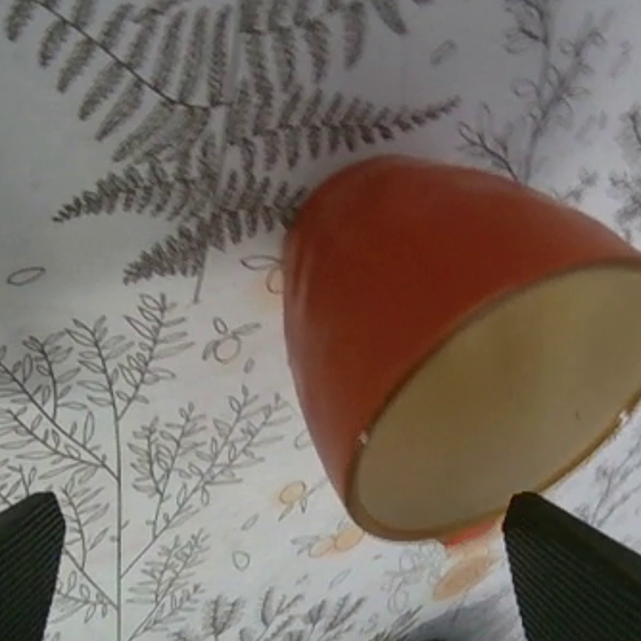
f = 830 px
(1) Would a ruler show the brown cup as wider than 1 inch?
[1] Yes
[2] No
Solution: 1
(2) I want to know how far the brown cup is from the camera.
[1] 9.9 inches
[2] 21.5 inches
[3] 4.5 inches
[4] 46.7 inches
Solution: 3
